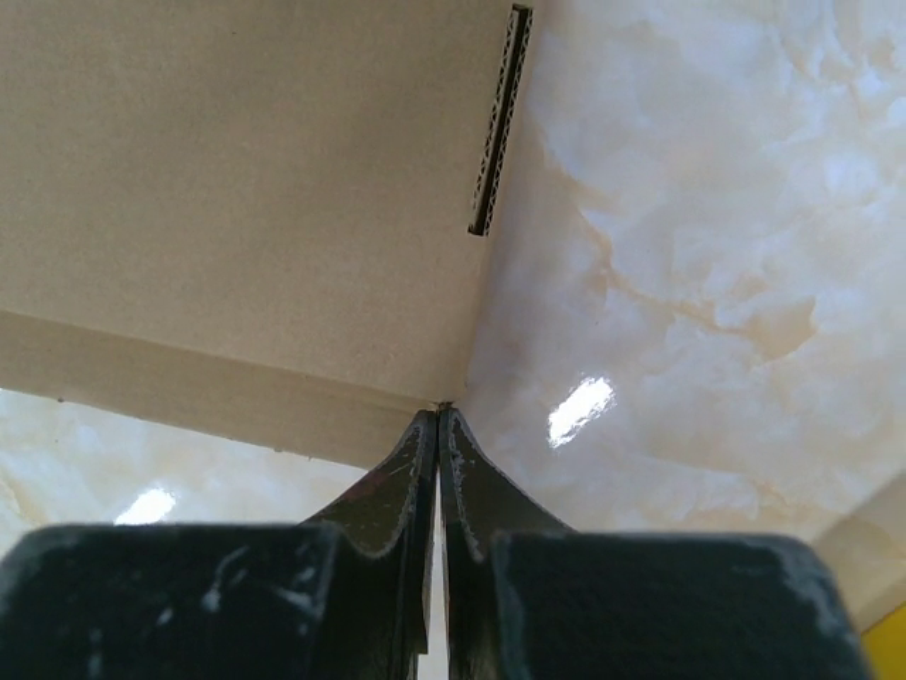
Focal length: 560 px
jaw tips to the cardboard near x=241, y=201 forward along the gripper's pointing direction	4.8 centimeters.
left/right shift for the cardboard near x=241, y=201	Left by 5.4 centimeters.
